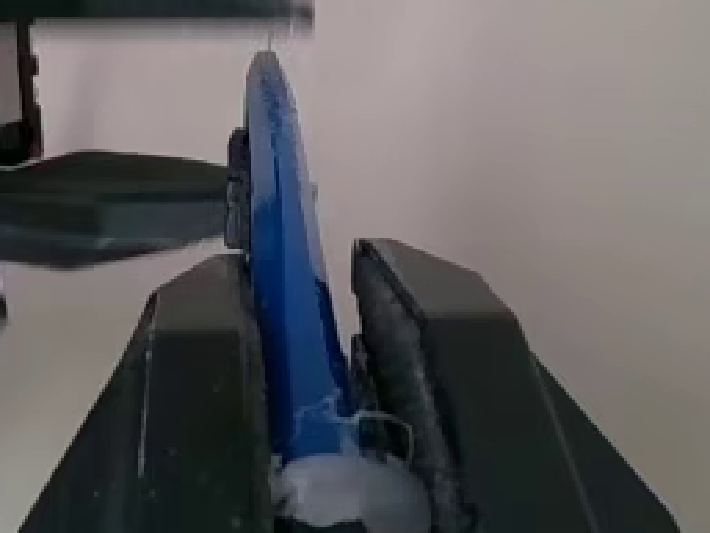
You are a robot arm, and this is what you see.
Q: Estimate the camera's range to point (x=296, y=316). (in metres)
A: 0.081 metres.
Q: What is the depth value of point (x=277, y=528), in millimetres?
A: 66 millimetres.
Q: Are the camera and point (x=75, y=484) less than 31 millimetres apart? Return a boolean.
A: False
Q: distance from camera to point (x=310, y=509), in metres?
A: 0.067 metres.
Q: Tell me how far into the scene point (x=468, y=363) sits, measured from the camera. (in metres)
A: 0.074 metres.
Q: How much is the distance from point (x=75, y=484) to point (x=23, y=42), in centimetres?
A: 13.2 centimetres.
